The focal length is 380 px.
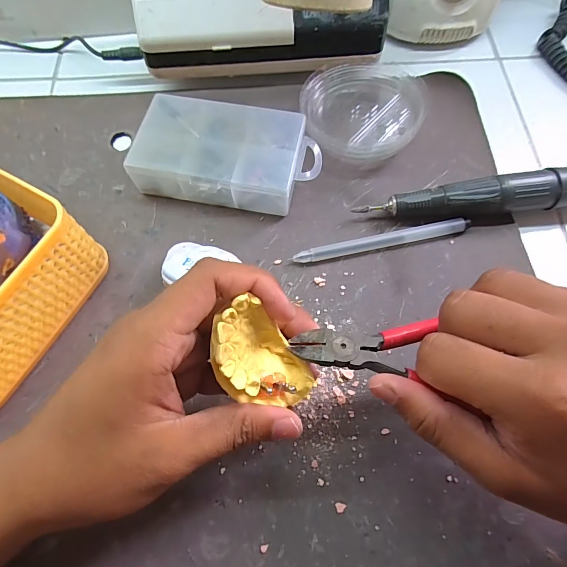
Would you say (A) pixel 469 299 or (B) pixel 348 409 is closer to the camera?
(A) pixel 469 299

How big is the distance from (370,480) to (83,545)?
0.16m

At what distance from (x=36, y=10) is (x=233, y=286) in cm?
35.9

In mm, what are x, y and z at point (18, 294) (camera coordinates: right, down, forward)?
(-141, 6, 200)

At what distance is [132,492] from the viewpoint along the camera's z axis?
14.5cm

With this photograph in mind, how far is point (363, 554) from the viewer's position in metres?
0.20

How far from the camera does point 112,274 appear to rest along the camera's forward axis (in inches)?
10.37

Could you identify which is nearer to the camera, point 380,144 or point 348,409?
point 348,409

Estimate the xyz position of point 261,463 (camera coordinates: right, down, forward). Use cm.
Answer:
(-1.3, 10.4, 21.7)

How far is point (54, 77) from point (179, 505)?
14.53 inches

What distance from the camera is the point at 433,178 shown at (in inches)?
11.45

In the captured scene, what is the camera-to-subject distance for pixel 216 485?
0.698 feet

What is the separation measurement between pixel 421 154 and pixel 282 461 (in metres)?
0.25

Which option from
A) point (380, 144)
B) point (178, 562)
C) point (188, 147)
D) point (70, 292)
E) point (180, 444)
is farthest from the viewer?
point (380, 144)

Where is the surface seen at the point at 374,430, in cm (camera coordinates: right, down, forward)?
(5.4, 8.7, 22.2)

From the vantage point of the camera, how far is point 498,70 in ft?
1.10

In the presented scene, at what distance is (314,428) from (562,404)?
0.434 ft

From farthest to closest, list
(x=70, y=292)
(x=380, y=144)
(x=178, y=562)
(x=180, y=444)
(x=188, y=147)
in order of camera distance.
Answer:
1. (x=380, y=144)
2. (x=188, y=147)
3. (x=70, y=292)
4. (x=178, y=562)
5. (x=180, y=444)

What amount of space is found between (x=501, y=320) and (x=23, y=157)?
35.1 cm

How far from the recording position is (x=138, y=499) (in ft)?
0.49

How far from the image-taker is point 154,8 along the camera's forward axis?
0.27 metres

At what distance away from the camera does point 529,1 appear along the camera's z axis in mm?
365

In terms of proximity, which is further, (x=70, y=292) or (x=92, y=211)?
(x=92, y=211)
